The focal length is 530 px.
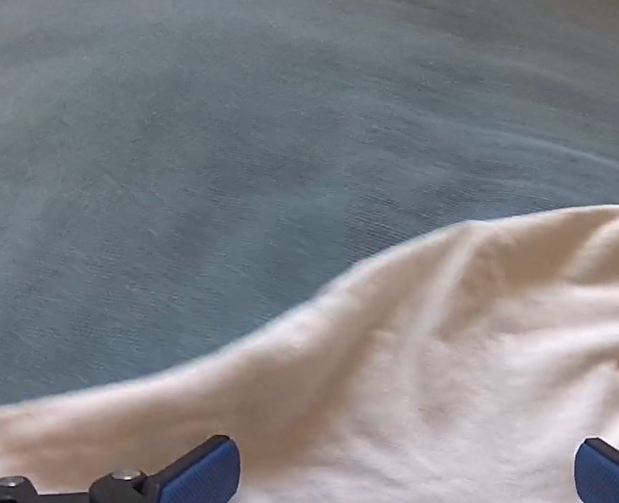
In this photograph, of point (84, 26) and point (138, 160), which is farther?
point (84, 26)

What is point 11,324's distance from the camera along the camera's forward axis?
17.1 centimetres

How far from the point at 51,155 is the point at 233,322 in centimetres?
11.3

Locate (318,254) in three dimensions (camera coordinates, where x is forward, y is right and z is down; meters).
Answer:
(0.198, 0.003, 0.001)

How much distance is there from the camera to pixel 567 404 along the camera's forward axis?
0.562 feet

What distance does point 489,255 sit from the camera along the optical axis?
0.654 feet

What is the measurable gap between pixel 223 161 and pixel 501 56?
0.567ft

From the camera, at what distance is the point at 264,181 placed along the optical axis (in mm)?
212

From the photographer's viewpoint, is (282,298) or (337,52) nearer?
(282,298)

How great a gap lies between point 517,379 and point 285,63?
17.8cm

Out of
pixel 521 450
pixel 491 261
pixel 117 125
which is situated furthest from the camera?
pixel 117 125

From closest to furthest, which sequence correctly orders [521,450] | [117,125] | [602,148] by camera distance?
[521,450], [117,125], [602,148]

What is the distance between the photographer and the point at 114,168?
0.685 feet

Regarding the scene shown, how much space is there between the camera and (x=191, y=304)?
182 millimetres

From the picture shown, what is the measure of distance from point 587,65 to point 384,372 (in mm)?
243

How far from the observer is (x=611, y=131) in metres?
0.258

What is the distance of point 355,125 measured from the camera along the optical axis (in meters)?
0.233

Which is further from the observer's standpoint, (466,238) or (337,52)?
(337,52)

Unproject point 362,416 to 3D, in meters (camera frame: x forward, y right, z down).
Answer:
(0.169, 0.017, 0.054)

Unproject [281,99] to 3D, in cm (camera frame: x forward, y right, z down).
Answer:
(23.6, -1.4, -6.8)

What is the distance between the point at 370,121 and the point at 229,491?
0.551 feet

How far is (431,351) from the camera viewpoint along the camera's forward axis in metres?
0.182

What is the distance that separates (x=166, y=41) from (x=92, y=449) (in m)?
0.194
